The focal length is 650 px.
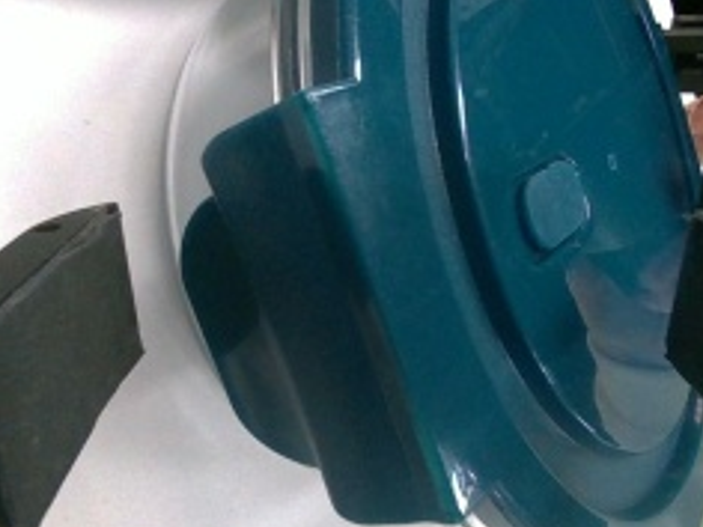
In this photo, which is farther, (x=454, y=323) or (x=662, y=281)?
(x=662, y=281)

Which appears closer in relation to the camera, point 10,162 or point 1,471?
point 1,471

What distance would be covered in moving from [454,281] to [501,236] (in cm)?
1.3

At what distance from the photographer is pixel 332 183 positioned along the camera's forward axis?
0.07 m

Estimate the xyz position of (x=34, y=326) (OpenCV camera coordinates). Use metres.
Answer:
(-0.033, 0.007, 0.068)

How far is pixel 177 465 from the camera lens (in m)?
0.12

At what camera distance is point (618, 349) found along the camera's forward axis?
0.11 meters

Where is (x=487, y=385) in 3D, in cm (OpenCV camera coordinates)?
(1.7, 1.5, 7.9)

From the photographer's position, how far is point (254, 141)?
68 mm

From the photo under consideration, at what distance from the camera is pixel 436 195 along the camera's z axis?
3.06 inches

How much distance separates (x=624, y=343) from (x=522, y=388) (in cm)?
3.5

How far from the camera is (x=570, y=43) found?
0.12m

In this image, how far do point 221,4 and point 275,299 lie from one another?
10.3 cm

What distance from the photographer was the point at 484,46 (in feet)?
0.31

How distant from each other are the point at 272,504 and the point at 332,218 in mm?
92

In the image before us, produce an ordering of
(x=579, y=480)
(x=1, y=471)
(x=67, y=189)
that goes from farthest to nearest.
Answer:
(x=67, y=189) > (x=579, y=480) > (x=1, y=471)

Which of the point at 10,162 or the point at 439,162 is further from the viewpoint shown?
the point at 10,162

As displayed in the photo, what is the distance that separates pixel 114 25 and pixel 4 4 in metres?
0.02

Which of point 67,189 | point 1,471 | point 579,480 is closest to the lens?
point 1,471

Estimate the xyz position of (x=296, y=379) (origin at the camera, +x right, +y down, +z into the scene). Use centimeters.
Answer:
(-0.6, 1.4, 7.6)

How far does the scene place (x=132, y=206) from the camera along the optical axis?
4.94 inches

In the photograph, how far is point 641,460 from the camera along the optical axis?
112 millimetres
